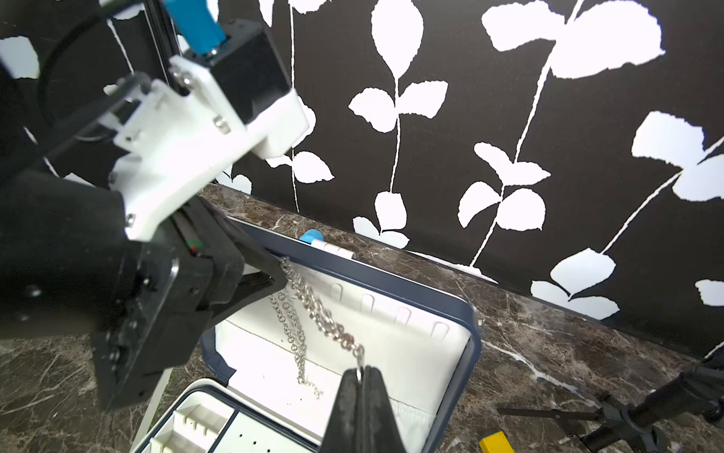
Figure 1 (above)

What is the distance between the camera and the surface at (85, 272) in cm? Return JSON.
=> {"value_cm": 8.3}
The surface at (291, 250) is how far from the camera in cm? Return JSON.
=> {"value_cm": 18.1}
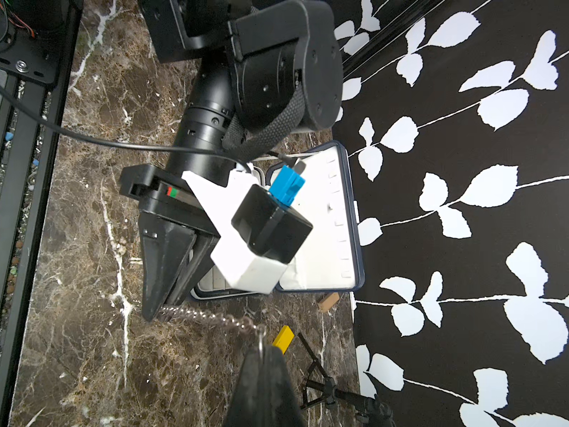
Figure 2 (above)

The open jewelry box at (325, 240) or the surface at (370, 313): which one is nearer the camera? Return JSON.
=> {"value": "open jewelry box at (325, 240)"}
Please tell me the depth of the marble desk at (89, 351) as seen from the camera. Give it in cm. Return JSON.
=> {"value_cm": 29.5}
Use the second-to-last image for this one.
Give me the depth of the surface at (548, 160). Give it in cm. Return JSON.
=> {"value_cm": 37.4}
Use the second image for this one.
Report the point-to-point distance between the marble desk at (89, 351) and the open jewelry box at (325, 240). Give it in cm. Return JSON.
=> {"value_cm": 38.1}
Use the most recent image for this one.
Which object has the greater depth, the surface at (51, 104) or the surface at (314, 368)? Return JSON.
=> {"value": "surface at (314, 368)"}
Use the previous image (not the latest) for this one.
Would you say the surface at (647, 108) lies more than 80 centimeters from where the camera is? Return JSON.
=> {"value": false}
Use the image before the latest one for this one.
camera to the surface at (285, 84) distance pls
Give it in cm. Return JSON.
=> {"value_cm": 10.9}
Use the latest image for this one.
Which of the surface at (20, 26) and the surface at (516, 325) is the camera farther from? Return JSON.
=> {"value": "surface at (516, 325)"}
